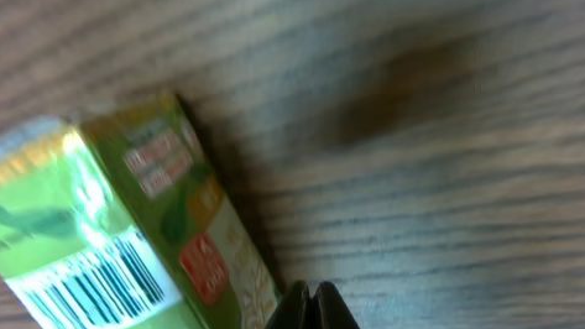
depth difference (point <270, 270> farther than point <344, 77>) (cm) = 2.9
point <231, 145> or point <134, 158> in front = point <134, 158>
line length point <171, 228> to point <270, 270> (cm) = 5.3
point <413, 95> depth (cm) = 11.5
point <171, 228> range from camera (cm) = 10.3
point <471, 200> depth (cm) = 12.2
point <134, 158> to point <231, 145> dist (cm) = 3.8
